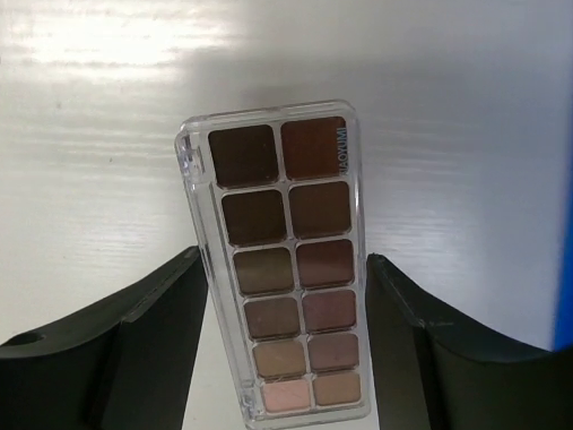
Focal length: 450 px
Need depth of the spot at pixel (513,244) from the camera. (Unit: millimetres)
approx. 200 mm
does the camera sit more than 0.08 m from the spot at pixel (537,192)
yes
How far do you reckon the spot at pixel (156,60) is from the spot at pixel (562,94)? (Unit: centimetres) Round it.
approx. 16 cm
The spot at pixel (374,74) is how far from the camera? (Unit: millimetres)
approx. 167 mm
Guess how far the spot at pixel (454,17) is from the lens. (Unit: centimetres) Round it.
approx. 16 cm
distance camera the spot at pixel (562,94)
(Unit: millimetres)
approx. 173 mm
